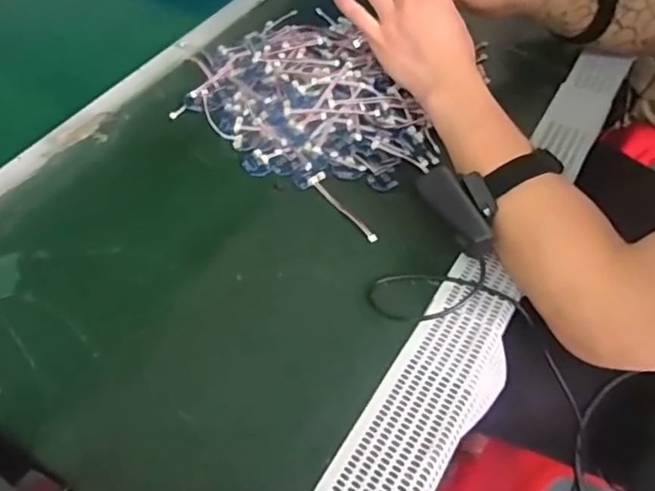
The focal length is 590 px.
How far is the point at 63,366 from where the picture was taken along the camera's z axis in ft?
1.313

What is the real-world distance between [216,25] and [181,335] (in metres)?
0.407

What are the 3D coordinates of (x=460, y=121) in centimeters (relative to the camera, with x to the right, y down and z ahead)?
(10.7, -10.3, 48.8)

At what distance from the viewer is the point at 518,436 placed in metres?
0.637

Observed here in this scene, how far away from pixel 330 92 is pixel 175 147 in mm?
160

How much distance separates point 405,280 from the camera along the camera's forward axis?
0.470 metres

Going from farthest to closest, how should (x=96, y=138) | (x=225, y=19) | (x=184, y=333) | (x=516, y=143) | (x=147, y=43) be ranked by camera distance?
(x=147, y=43), (x=225, y=19), (x=96, y=138), (x=516, y=143), (x=184, y=333)

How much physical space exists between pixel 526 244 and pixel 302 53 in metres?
0.304

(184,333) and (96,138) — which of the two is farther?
(96,138)

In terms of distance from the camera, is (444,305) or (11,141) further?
(11,141)

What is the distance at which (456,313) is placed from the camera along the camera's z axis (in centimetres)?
45.3

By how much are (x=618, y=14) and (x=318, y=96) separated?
0.342 meters

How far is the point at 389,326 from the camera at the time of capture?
17.30 inches

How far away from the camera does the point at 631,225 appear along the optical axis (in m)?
0.756

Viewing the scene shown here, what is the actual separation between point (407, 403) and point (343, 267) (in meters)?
0.116

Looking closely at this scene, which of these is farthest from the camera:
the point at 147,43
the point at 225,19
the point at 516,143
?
the point at 147,43

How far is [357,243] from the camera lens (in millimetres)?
489

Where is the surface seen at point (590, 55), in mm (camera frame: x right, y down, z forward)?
(296, -219, 686)

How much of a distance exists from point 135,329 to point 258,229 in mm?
132

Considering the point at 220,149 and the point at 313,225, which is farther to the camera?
the point at 220,149

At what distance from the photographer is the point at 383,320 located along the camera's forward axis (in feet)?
1.451

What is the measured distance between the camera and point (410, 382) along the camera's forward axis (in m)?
0.415

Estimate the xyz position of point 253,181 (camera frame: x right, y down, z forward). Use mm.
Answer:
(-70, -60, 532)
